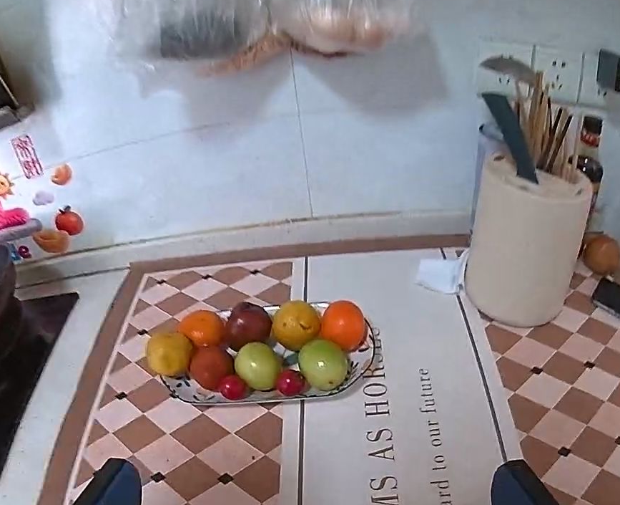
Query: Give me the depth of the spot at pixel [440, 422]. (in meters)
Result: about 0.46 meters
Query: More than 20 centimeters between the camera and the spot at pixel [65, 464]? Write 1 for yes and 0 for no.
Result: 1
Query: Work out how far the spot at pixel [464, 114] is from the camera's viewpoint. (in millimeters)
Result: about 634 millimeters
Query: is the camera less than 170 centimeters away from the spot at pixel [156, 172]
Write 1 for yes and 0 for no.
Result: 1
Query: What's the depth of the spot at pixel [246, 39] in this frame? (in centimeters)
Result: about 51 centimeters
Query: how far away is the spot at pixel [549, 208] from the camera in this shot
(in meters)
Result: about 0.46 meters
